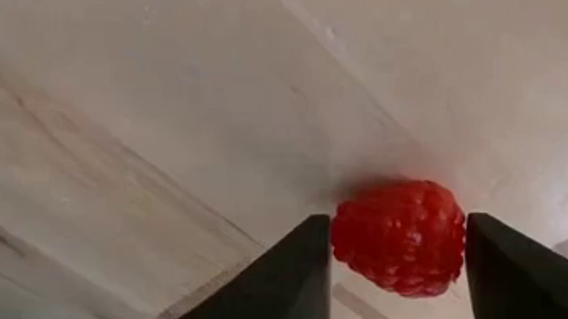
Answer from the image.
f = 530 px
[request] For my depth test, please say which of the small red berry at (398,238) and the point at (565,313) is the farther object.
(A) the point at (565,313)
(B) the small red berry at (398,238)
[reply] B
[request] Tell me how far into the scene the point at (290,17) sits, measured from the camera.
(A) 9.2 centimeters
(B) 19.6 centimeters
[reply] A
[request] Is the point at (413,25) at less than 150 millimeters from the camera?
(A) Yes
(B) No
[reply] A
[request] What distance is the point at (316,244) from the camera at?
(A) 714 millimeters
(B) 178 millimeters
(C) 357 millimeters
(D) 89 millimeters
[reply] D
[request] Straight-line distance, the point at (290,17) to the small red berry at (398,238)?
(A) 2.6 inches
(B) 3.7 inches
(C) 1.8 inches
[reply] C
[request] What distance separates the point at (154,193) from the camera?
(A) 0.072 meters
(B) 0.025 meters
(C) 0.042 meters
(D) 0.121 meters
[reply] D
